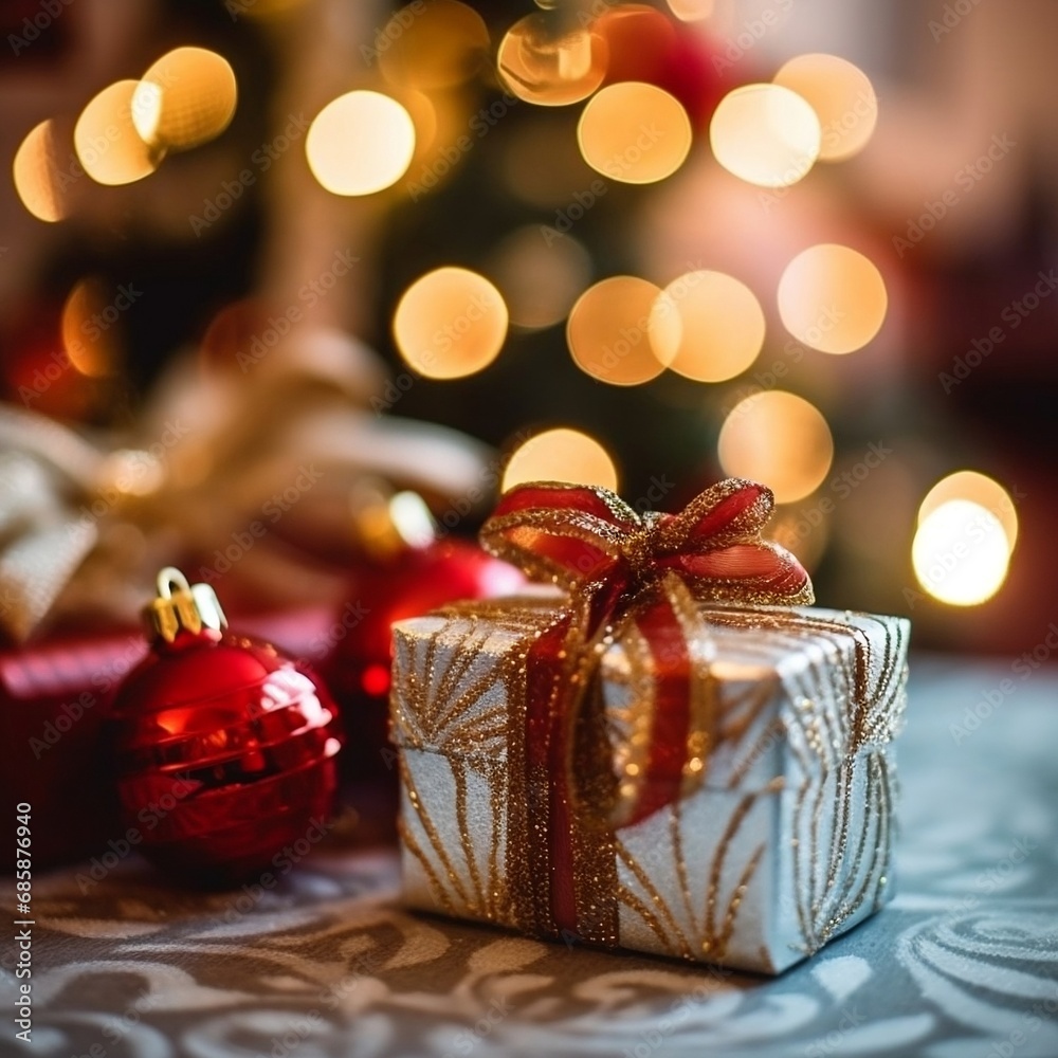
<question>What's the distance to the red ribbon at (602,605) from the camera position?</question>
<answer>49.5 centimeters</answer>
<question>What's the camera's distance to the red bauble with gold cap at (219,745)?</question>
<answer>50.6 centimeters</answer>
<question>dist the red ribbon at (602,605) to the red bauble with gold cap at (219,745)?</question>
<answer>10.4 centimeters</answer>
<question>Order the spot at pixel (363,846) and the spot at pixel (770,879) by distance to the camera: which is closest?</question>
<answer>the spot at pixel (770,879)</answer>
